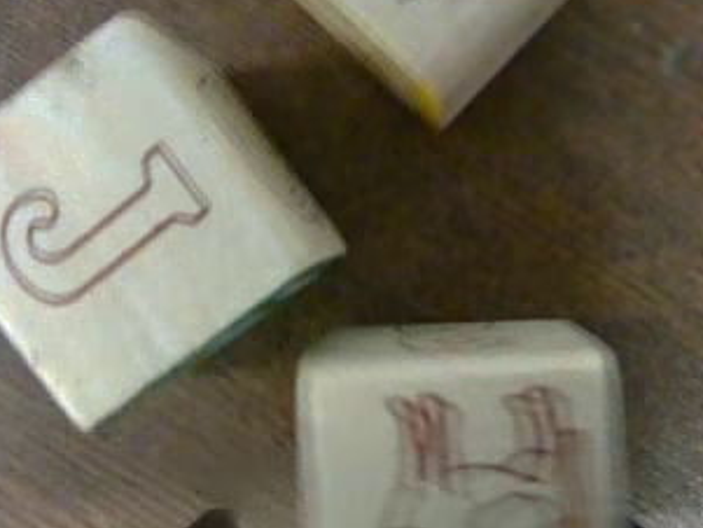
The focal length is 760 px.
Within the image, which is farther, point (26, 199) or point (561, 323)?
point (561, 323)

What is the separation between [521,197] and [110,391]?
0.06 meters

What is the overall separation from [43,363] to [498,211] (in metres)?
0.06

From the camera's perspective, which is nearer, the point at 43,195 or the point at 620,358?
the point at 43,195

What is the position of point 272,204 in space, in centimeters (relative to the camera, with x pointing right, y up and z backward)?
(-0.7, 0.6, -7.5)

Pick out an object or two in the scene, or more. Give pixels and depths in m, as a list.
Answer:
- animal drawing (468, 475): 0.072 m

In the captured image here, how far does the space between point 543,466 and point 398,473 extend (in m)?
0.01

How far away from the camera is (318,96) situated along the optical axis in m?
0.10

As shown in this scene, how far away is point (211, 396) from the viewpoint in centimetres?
10.8

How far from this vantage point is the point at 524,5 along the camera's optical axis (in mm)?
73

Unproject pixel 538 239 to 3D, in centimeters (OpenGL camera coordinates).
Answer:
(2.6, 0.3, -10.2)

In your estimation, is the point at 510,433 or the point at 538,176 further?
the point at 538,176

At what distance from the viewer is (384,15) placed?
0.237ft

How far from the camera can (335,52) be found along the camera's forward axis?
10.3 centimetres

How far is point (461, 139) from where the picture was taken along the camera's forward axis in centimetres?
10.2

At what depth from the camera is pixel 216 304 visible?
2.97 inches

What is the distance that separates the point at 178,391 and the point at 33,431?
2.2cm

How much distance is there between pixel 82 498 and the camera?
0.11 meters
